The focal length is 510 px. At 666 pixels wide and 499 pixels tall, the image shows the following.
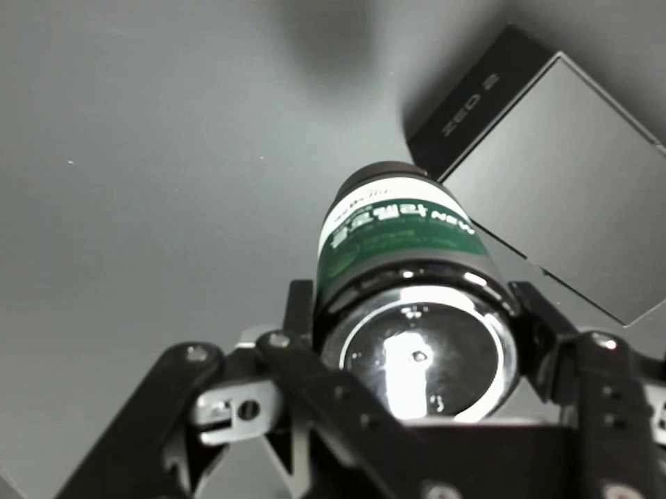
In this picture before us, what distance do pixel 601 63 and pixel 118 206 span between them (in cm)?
36.4

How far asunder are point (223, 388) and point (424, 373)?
0.196ft

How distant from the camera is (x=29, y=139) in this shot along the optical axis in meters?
0.360

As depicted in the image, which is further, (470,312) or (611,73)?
(611,73)

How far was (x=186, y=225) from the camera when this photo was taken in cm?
40.8

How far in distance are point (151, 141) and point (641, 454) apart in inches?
13.97

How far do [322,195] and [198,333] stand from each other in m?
0.187

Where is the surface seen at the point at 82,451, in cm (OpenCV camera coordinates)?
(-28.7, 23.1, 57.4)

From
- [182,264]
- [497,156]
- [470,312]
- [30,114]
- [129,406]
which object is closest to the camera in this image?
[129,406]

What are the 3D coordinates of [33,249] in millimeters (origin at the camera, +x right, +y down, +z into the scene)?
(-247, 0, 414)

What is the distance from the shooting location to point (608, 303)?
375 mm

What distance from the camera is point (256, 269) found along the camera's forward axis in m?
0.436

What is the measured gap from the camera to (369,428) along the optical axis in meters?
0.085

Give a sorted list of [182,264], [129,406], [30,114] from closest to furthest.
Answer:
[129,406] < [30,114] < [182,264]

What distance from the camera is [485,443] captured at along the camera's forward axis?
9.2 centimetres

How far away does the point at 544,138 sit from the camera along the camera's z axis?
0.980 ft

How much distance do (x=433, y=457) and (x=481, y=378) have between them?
72mm

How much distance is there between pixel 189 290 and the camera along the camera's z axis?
446mm

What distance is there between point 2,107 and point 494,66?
0.330 m

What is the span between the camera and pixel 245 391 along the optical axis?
11.4 cm

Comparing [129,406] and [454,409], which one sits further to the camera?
[454,409]

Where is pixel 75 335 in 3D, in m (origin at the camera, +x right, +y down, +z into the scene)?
(-0.241, 0.081, 0.470)
